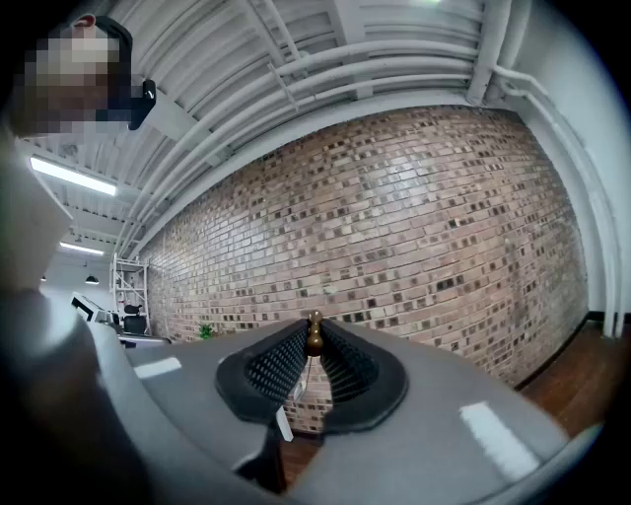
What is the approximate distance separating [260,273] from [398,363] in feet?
3.346

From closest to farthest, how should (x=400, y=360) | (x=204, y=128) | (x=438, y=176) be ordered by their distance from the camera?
(x=400, y=360) → (x=438, y=176) → (x=204, y=128)

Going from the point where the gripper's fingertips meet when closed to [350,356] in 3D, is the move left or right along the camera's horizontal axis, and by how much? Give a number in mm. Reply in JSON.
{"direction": "right", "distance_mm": 24}

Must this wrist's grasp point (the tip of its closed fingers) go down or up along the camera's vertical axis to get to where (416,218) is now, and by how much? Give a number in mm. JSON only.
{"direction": "up", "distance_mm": 217}

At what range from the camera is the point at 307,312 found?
830mm

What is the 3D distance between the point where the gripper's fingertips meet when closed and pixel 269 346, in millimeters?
48

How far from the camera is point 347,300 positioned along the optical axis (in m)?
0.773

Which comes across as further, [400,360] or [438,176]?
[438,176]

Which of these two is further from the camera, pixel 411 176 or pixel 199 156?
pixel 199 156

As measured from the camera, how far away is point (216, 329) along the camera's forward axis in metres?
1.031

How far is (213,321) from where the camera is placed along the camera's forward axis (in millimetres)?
1054

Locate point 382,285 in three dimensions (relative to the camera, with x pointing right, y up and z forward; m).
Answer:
(0.346, -0.197, 0.732)

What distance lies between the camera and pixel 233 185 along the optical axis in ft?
4.046

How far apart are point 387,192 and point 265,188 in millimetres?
879

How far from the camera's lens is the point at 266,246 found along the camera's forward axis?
0.993m

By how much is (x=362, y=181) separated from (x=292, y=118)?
101.3 centimetres

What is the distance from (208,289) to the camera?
1.122 meters

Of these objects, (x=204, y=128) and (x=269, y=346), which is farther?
(x=204, y=128)

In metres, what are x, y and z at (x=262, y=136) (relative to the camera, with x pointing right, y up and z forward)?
(-0.530, 1.107, 1.233)

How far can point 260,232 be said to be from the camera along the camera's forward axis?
1.028 m

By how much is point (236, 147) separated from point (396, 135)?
1.554 meters

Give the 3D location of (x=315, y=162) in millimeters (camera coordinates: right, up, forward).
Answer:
(-8, 622, 994)

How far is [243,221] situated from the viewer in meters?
1.105

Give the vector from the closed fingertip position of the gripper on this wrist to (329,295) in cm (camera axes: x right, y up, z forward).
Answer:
(8.3, -21.1, 70.0)

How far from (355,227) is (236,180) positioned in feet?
3.880

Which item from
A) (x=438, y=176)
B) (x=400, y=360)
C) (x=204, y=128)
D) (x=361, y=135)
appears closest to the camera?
(x=400, y=360)

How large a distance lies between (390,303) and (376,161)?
0.868 metres
